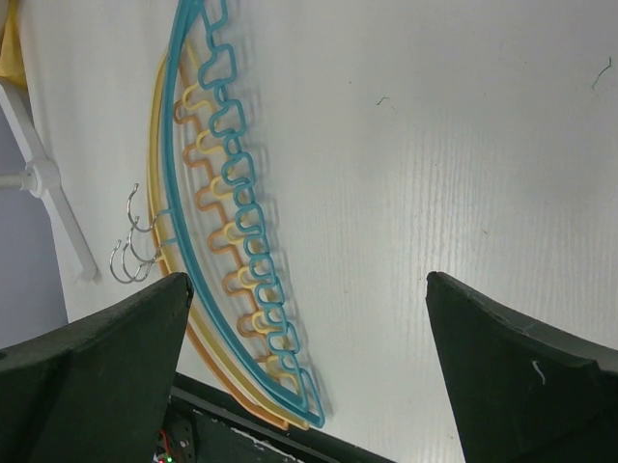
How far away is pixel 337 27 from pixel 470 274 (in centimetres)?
21.0

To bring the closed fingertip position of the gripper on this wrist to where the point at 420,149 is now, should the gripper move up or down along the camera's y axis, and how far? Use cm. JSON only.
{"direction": "up", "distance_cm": 7.6}

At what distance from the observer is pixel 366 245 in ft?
1.112

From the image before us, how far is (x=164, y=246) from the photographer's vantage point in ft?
1.570

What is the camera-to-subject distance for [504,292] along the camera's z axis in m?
0.282

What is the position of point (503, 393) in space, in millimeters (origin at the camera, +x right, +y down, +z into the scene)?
(42, 35, 90)

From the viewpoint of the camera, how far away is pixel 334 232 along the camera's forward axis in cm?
35.5

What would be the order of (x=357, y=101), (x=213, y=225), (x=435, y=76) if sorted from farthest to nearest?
(x=213, y=225) → (x=357, y=101) → (x=435, y=76)

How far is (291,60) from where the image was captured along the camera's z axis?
34.8cm

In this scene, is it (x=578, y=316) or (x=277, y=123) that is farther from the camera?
(x=277, y=123)

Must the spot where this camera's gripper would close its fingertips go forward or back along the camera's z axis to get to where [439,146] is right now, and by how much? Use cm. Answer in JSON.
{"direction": "forward", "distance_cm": 14.0}

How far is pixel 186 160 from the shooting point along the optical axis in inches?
17.61

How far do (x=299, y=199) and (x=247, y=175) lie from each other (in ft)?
0.208

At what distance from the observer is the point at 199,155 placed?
43.4cm

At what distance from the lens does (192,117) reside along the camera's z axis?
1.408 feet

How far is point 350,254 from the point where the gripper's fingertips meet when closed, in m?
0.203

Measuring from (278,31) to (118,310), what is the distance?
309 mm

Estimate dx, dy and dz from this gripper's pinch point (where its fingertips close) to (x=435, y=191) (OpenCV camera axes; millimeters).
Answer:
(91, -46, 148)

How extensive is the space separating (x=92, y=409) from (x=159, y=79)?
428 mm

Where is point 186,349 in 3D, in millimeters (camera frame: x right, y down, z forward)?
(-151, 146, 515)

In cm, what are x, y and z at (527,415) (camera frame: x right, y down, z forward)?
(4.3, 3.6, 8.0)

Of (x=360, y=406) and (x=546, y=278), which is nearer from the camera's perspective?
(x=546, y=278)

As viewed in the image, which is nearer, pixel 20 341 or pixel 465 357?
pixel 465 357

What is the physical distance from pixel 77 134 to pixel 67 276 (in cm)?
24.6

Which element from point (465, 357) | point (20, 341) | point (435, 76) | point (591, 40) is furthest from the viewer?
point (20, 341)

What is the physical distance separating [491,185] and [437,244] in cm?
5.6

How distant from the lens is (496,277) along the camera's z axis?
283 millimetres
